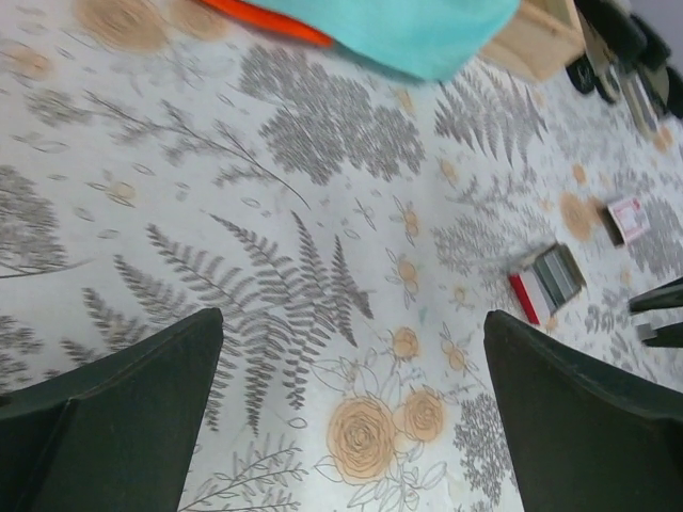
Query: For my depth test, please say which of the surface at (243, 267) and the surface at (531, 491) is the farther object.
Result: The surface at (243, 267)
Query: How far back from the lens is the surface at (151, 202) (inches)?
Result: 8.2 inches
Query: Estimate the distance from the camera to the surface at (76, 320). Give it in inches.
Result: 7.0 inches
